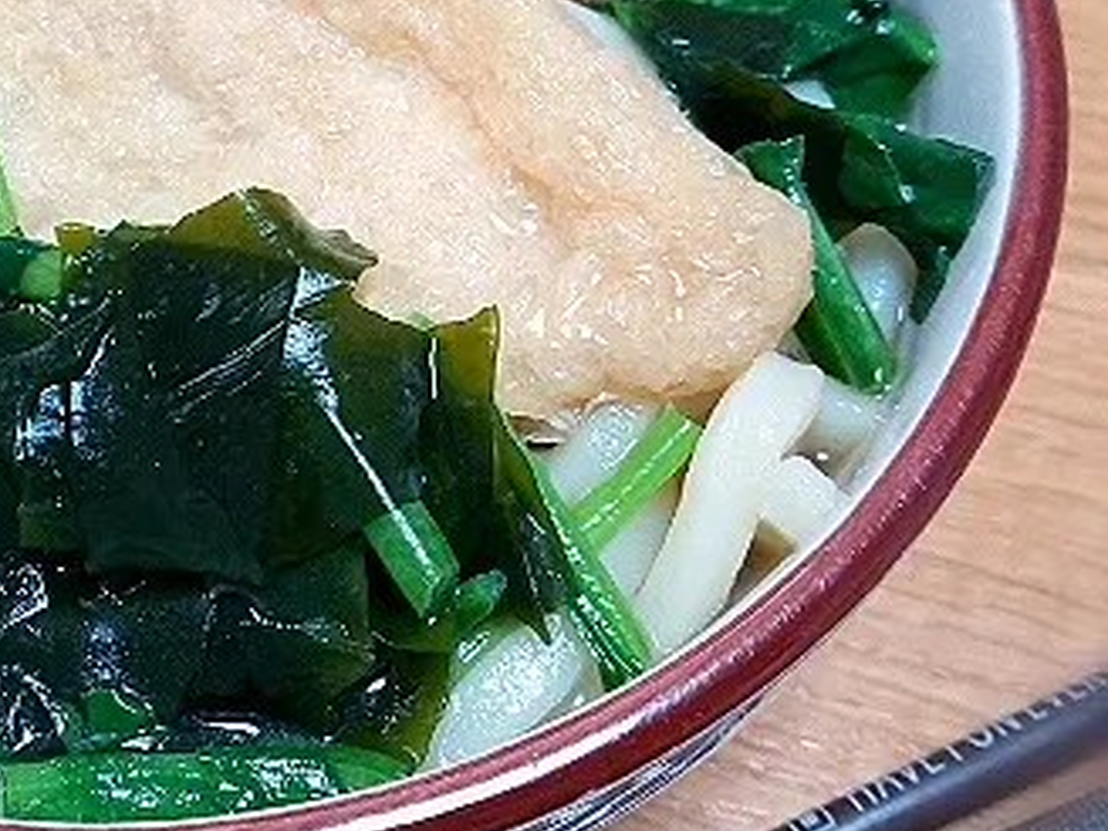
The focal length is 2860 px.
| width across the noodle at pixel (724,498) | 8 mm. |
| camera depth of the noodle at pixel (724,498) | 279 mm. |
